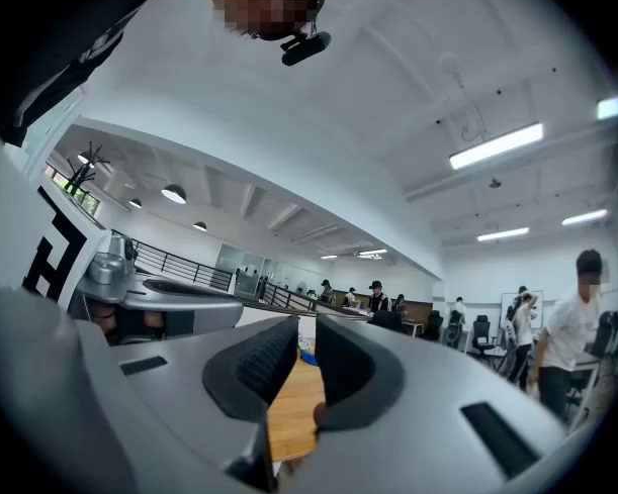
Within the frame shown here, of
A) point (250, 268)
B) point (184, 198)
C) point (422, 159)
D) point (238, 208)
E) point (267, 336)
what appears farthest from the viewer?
point (250, 268)

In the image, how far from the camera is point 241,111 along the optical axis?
1269 millimetres

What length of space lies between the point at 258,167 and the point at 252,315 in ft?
4.399

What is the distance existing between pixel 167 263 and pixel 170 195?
150.99 inches

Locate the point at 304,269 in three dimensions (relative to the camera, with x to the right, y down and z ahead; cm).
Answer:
(-17.0, 94.5, 640.9)

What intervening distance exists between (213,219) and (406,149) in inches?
239.86

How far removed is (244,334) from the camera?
74mm

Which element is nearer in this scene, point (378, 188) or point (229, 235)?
point (378, 188)

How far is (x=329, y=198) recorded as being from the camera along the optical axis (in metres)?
1.719

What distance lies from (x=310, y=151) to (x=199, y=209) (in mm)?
5280

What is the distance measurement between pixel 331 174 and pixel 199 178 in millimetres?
3800

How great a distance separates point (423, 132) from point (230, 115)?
2.528 metres

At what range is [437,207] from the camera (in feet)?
8.821

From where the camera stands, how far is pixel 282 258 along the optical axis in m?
6.309

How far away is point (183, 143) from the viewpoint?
978 millimetres

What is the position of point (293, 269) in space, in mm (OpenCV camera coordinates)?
(-637, 941, 6362)

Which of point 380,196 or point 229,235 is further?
point 229,235

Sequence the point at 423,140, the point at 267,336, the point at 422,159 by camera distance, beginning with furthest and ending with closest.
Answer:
the point at 422,159 → the point at 423,140 → the point at 267,336

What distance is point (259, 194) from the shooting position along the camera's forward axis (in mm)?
4016

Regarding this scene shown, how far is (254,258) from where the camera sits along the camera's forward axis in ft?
20.055

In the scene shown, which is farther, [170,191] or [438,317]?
[438,317]

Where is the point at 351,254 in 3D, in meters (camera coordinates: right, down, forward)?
(1.583, 0.267, 5.573)

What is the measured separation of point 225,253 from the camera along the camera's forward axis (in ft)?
18.324
